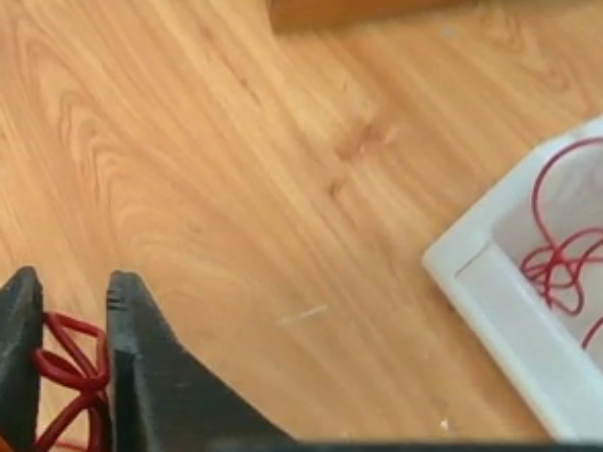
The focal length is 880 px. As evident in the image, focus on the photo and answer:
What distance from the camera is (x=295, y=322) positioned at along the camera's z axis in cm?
39.3

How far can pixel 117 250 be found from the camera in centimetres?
40.5

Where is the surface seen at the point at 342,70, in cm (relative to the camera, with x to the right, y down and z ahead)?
(1.9, -8.0, 46.1)

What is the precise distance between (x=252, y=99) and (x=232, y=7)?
64mm

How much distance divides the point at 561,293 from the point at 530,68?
0.419 feet

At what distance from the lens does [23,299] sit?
4.81 inches

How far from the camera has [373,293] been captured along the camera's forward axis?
1.317 feet

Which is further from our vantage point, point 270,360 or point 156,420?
point 270,360

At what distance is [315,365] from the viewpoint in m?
0.38

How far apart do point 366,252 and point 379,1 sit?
0.444 ft

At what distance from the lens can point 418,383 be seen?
15.07 inches

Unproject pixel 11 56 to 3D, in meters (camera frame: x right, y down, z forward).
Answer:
(-0.158, -0.093, 0.457)

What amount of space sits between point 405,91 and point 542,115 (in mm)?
64

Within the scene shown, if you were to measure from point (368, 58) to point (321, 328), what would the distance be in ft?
0.50

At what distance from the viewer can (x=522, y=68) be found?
46.6cm

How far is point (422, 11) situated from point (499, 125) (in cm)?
7.9

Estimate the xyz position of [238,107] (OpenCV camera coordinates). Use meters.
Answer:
(-0.033, -0.060, 0.447)

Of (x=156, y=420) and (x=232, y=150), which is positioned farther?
(x=232, y=150)

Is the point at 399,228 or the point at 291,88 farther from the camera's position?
the point at 291,88

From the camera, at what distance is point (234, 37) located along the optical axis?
0.47m

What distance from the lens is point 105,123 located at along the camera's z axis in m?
0.44

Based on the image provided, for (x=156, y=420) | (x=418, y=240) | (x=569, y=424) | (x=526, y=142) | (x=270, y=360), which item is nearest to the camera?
(x=156, y=420)

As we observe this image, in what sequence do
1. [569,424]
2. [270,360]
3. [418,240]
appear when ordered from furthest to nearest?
[418,240] → [270,360] → [569,424]
